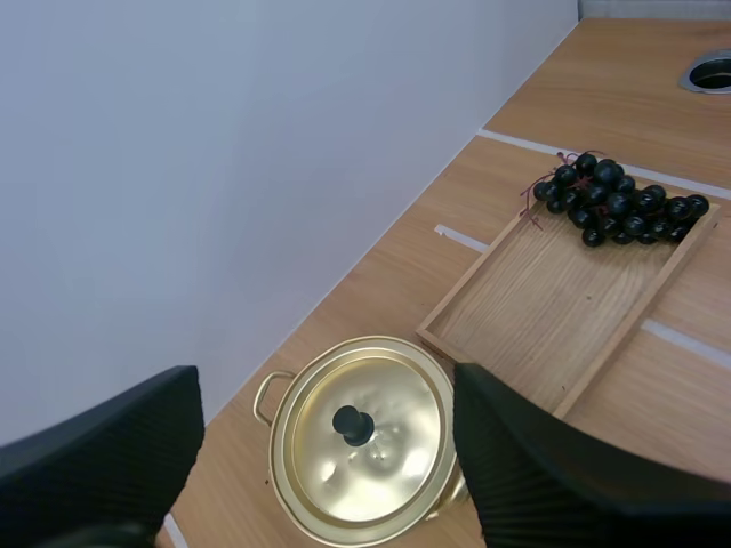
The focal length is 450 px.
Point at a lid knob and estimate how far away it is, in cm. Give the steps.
Pixel: (351, 422)
Endpoints: (338, 409), (368, 439)
Size in the image = √((368 − 338)² + (439 − 409)²) = 42 px
Physical size ≈ 3.4 cm
Distance from the camera = focal length × physical size / size in the image = 450 × 3.4 / 42 = 36.4 cm
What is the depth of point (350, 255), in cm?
56.3
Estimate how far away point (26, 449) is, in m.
0.071
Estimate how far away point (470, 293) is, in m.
0.473
